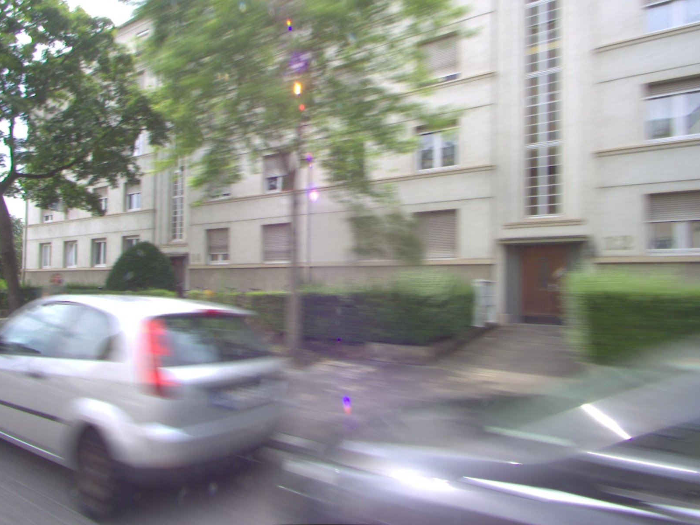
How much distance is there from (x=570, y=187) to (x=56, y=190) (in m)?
20.2

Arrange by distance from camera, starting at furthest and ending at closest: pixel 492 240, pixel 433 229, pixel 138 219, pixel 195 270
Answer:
pixel 138 219, pixel 195 270, pixel 433 229, pixel 492 240

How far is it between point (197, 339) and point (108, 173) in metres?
15.3

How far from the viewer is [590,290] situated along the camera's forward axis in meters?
6.97

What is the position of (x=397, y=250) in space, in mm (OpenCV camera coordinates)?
(1746, -400, 16017)

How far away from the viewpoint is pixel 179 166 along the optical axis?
8215 millimetres

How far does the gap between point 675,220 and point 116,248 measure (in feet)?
84.0

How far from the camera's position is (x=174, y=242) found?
22.4 m

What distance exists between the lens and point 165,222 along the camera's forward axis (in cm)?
2271

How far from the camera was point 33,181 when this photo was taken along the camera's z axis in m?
18.3

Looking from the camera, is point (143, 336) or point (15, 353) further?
point (15, 353)

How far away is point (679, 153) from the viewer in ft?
40.2

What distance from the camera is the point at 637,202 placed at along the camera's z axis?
41.5 ft

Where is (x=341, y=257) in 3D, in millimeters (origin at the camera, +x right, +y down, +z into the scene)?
(-348, -186, 17011)

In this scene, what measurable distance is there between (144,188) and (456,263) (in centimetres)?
1774

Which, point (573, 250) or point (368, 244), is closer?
point (573, 250)

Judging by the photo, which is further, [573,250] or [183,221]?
[183,221]

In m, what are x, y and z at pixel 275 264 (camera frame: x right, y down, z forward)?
(-3.27, 0.10, 18.59)

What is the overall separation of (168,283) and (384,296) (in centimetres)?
1054

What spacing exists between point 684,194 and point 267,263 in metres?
14.6

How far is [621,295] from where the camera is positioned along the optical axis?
651 centimetres

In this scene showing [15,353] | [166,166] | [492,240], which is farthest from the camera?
[492,240]

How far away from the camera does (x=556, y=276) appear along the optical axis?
46.0ft
